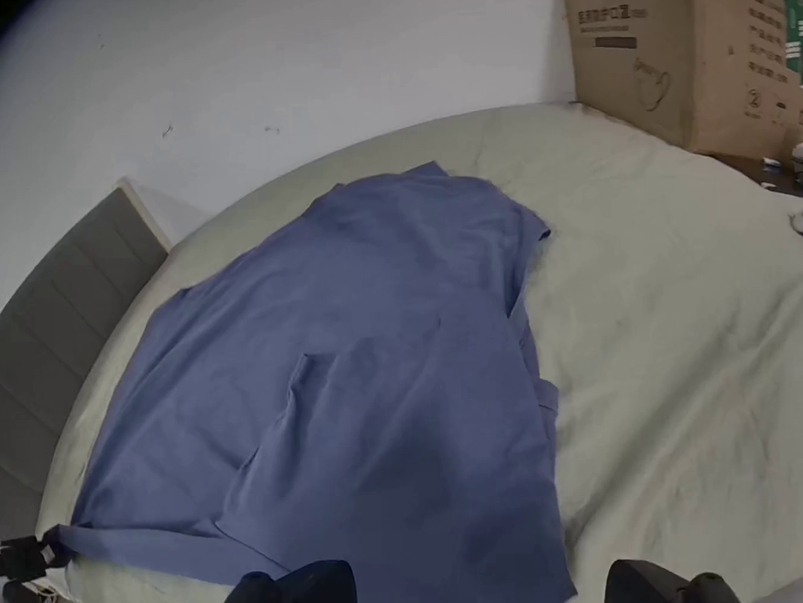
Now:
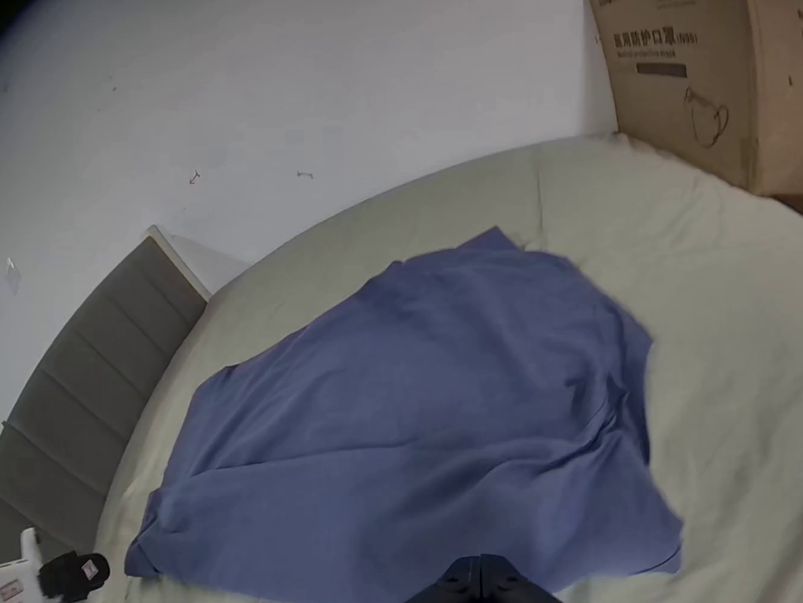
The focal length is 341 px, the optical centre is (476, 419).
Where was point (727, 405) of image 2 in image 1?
[615, 274]
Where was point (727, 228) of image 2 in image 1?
[651, 167]
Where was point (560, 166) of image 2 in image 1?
[510, 123]
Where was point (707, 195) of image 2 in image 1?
[641, 146]
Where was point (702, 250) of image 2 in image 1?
[619, 179]
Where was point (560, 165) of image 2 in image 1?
[510, 121]
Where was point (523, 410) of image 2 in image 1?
[426, 279]
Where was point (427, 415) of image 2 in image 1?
[346, 291]
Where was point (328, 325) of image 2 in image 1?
[275, 242]
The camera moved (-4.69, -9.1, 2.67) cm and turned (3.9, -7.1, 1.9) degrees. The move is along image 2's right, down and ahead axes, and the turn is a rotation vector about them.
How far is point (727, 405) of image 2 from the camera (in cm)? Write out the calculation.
Same point in image 1: (615, 274)
Lens distortion: too large to triangulate
Depth ≈ 20.4 cm
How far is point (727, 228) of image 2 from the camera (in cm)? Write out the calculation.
Same point in image 1: (651, 167)
Lens distortion: too large to triangulate
Depth ≈ 31.7 cm
